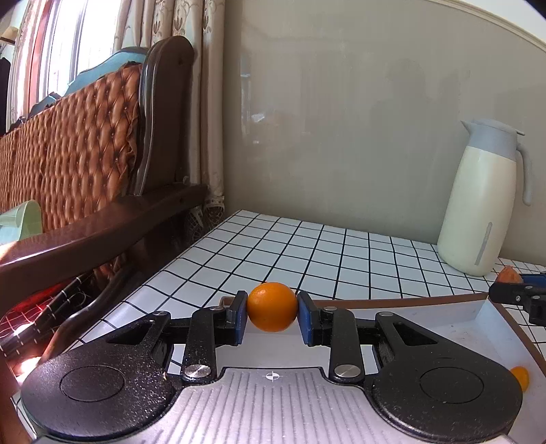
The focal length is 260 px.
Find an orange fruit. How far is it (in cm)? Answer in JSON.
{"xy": [272, 304], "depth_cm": 13.3}
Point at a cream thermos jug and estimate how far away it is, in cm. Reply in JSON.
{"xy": [476, 219], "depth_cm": 32.0}
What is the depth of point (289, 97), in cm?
48.1
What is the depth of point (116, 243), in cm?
31.9
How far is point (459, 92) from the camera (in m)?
0.35
